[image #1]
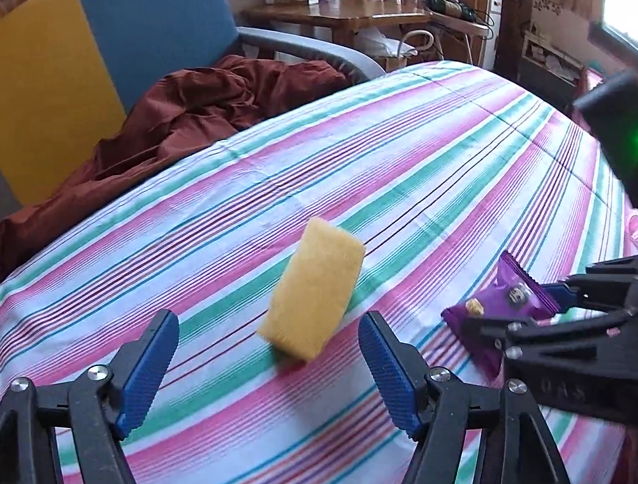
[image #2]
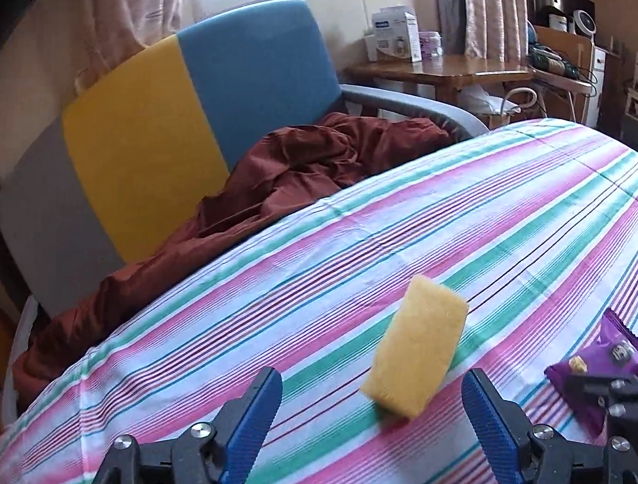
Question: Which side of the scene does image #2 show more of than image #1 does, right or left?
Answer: left

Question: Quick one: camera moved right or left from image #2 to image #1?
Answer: right

